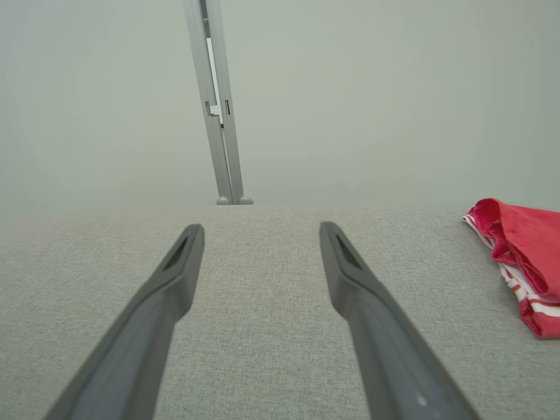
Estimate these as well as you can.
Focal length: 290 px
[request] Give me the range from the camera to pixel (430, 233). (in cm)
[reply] 37.4 cm
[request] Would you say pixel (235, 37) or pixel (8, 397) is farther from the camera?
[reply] Pixel (235, 37)
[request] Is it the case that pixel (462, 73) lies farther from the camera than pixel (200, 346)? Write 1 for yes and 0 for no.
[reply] 1
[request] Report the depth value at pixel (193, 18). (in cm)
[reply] 62.9 cm
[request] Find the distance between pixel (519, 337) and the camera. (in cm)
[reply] 23.9 cm
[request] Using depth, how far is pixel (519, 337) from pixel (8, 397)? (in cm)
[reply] 40.9 cm
